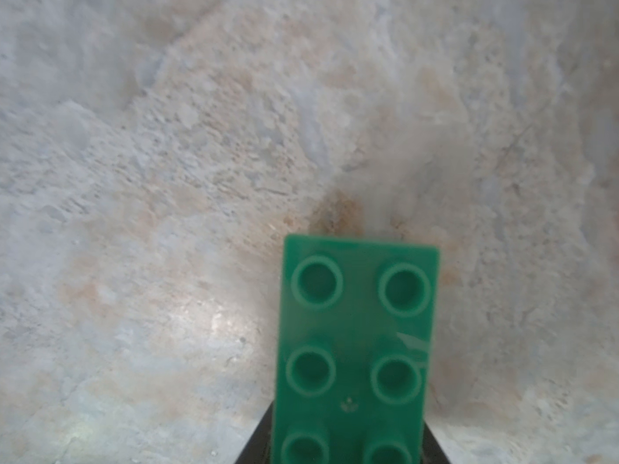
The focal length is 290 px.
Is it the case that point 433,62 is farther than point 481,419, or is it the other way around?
point 481,419

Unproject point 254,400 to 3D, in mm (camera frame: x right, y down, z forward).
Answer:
(-18, 53, 100)

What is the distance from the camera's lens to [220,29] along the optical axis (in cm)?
7.6

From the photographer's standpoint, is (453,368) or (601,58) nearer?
(601,58)

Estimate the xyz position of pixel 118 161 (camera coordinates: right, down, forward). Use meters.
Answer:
(-0.052, -0.018, 0.087)

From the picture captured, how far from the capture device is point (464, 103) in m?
0.07

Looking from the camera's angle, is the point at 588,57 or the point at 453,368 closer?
the point at 588,57

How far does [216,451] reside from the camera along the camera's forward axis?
10.6 cm

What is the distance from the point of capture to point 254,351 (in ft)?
0.31

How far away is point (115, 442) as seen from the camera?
4.33 inches

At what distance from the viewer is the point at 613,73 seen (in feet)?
0.22

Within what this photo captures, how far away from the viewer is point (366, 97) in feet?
0.25

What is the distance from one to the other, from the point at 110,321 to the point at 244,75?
8.1cm

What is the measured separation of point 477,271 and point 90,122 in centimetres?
11.3

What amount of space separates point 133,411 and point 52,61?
0.10 metres

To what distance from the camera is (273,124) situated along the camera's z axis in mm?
80

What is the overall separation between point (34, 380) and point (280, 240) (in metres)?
0.10

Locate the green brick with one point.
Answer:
(357, 362)
